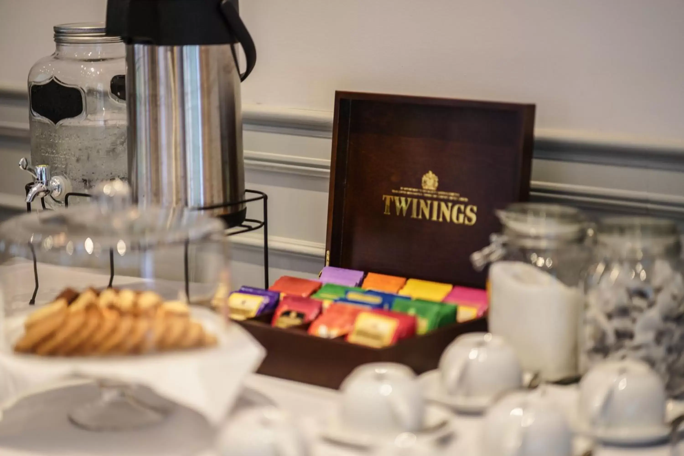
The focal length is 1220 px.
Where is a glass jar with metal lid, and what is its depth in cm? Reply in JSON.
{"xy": [77, 115], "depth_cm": 182.3}
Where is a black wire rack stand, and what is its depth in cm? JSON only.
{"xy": [228, 231], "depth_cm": 195.7}
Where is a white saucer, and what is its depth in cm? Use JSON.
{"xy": [369, 441], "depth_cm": 120.0}
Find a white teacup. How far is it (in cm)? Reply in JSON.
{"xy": [622, 398], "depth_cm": 121.4}
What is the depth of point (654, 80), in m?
1.56
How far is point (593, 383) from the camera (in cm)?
123.7
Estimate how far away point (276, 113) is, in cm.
186.0
